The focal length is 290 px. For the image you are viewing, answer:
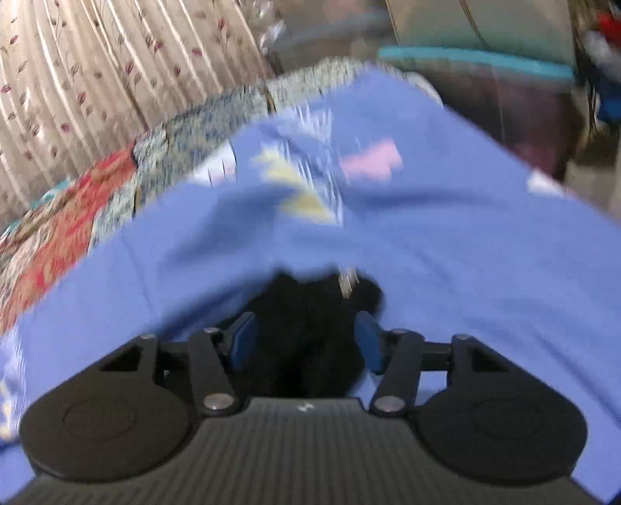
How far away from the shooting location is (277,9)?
621 millimetres

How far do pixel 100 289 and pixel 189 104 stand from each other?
965 millimetres

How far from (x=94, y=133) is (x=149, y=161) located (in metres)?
0.69

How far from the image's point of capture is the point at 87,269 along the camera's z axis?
41.1 cm

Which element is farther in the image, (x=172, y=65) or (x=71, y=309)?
(x=172, y=65)

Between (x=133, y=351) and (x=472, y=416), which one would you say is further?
(x=133, y=351)

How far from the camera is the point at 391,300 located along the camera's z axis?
0.819 ft

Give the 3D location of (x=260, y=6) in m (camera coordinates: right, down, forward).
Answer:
(-0.145, -0.806, 0.698)

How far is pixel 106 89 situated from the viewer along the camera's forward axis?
2.739 feet

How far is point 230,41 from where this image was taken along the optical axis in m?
0.94

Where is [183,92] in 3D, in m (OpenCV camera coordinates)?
(-0.506, -0.657, 1.007)

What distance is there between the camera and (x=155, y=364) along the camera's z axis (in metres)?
0.07

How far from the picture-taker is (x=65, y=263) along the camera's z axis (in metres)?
0.42

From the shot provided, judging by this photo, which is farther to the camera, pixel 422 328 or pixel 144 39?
pixel 144 39

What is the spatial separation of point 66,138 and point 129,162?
652 millimetres

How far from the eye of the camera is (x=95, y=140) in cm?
92.8

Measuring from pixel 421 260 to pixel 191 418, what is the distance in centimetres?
26.5
